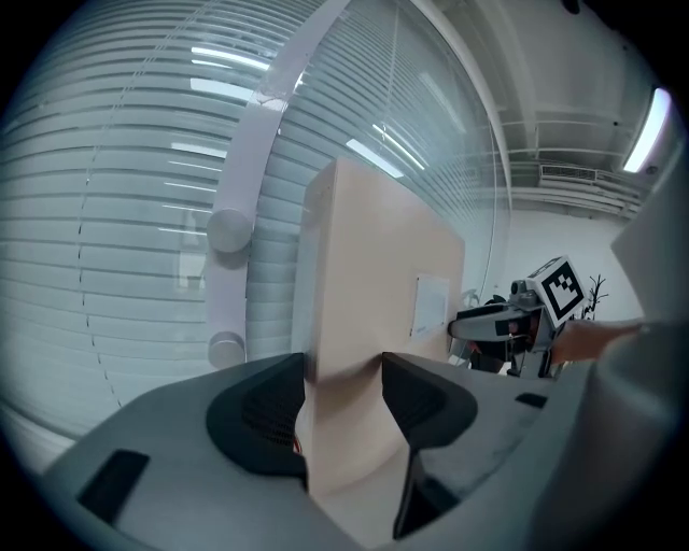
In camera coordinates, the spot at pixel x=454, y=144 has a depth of 13.4in.
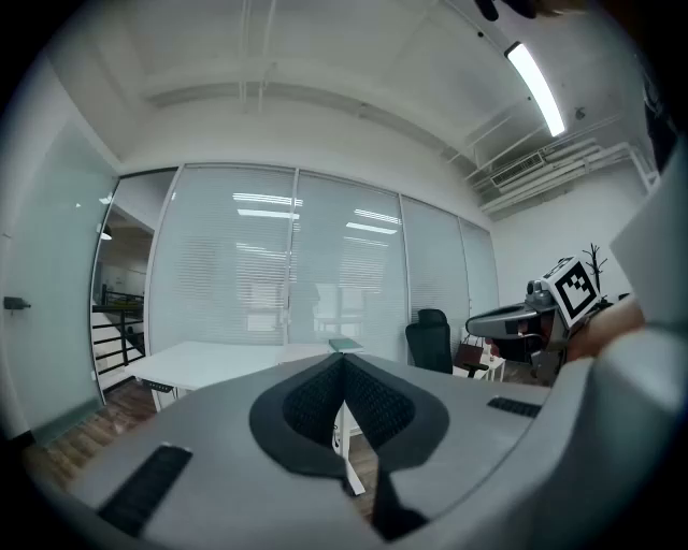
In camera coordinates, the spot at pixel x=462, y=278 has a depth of 72.9in.
